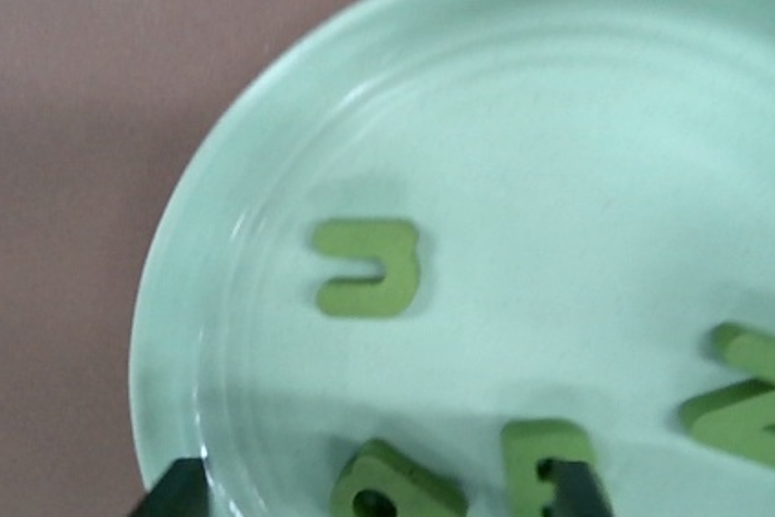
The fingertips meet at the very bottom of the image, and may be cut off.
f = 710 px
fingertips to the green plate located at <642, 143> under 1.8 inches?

No

